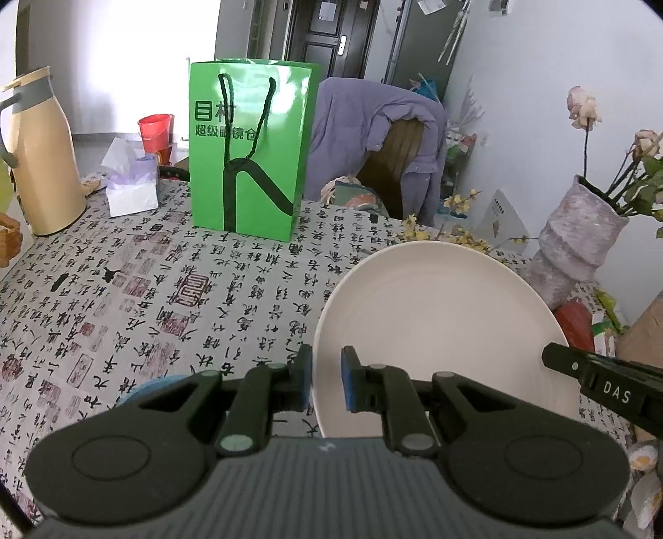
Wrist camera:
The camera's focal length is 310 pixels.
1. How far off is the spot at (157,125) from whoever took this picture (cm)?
231
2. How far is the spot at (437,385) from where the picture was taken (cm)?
9
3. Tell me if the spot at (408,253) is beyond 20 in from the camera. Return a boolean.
false
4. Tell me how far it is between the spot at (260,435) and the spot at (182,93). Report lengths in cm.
312
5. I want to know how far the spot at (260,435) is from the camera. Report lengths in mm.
61
